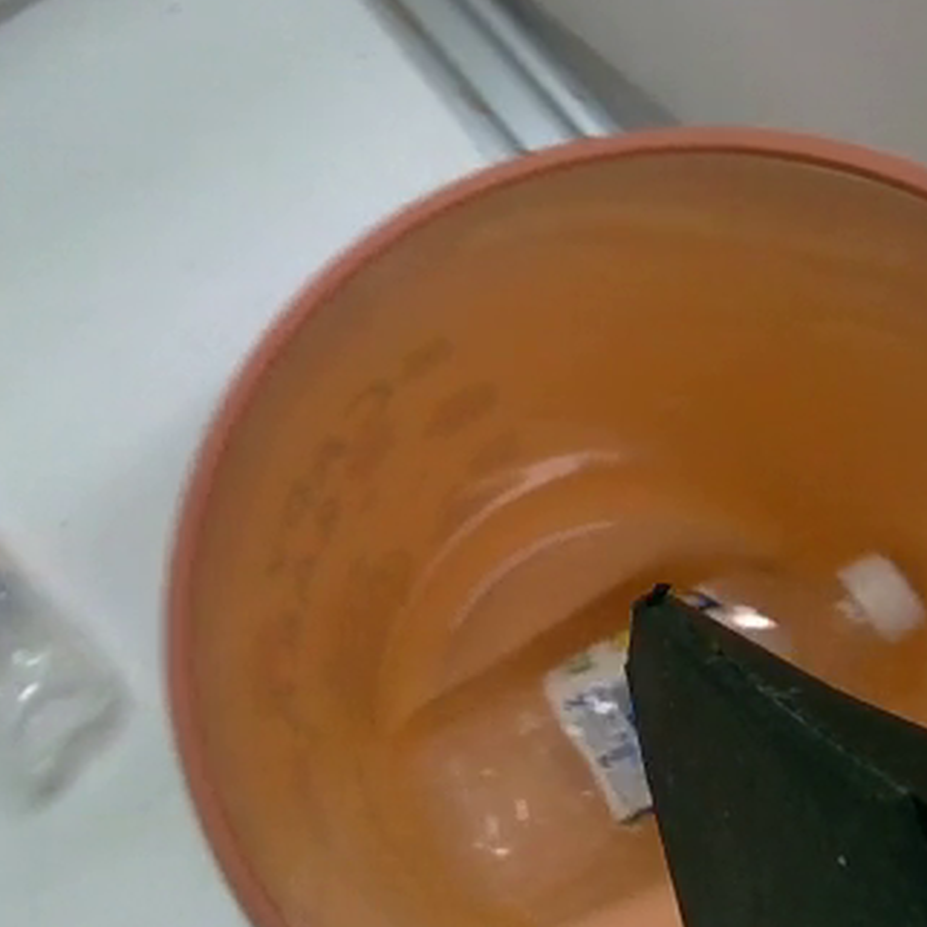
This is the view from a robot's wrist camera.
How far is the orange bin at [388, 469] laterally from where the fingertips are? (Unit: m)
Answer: For the orange bin at [388, 469]: 0.024 m right.
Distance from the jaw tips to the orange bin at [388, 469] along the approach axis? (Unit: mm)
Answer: Approx. 164 mm.
